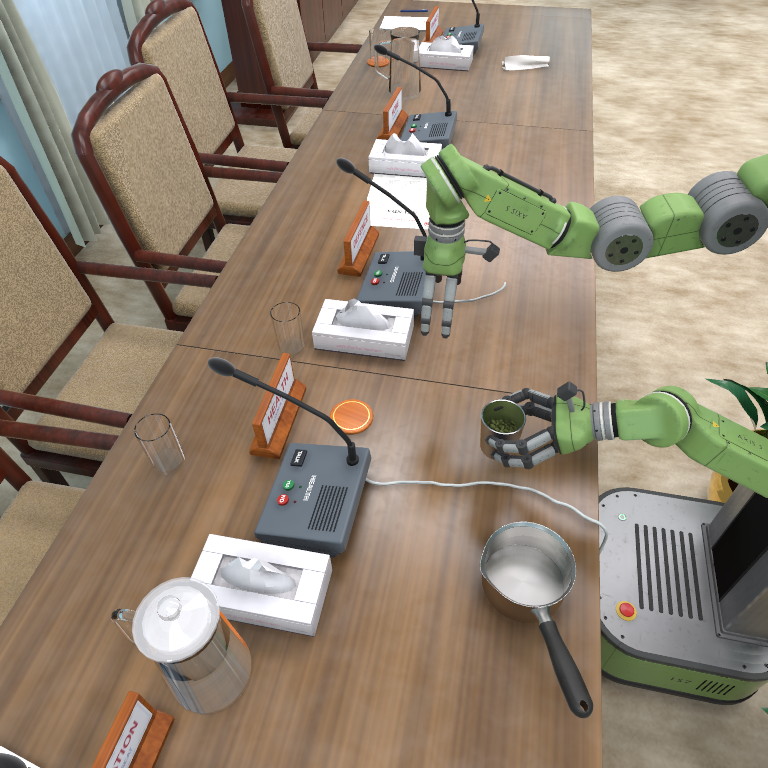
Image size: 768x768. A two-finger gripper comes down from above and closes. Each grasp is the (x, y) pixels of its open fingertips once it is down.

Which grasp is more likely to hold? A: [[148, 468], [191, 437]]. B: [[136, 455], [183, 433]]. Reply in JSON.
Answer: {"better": "B", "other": "slips"}

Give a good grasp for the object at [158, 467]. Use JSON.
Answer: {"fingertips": [[135, 456], [185, 435]]}

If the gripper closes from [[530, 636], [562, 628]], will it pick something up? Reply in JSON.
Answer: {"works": true}

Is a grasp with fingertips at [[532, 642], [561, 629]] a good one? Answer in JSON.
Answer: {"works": true}

